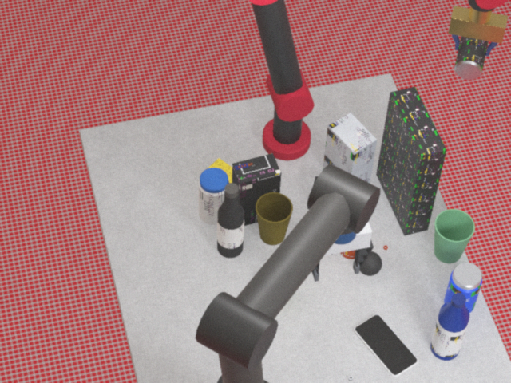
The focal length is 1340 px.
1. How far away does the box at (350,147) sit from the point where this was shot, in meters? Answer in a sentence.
I'd estimate 3.05 m.
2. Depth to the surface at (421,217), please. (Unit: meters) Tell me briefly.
Around 3.07 m.
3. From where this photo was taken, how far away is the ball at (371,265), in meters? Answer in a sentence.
Its depth is about 3.01 m.
